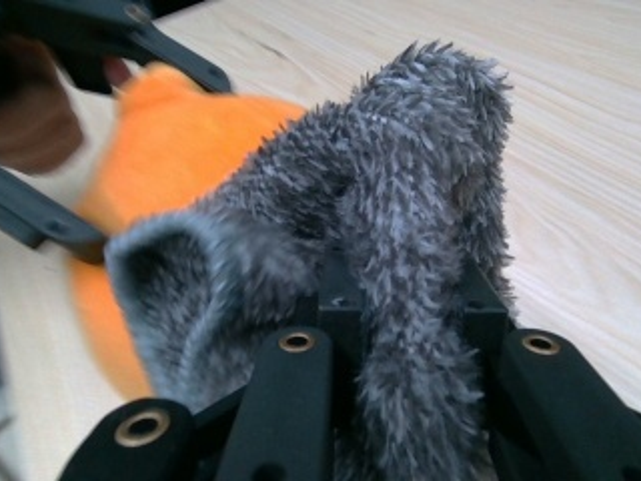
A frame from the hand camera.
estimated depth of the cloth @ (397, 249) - 0.079 m
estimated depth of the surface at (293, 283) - 0.092 m
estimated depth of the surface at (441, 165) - 0.084 m
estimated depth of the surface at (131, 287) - 0.107 m
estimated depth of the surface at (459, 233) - 0.089 m
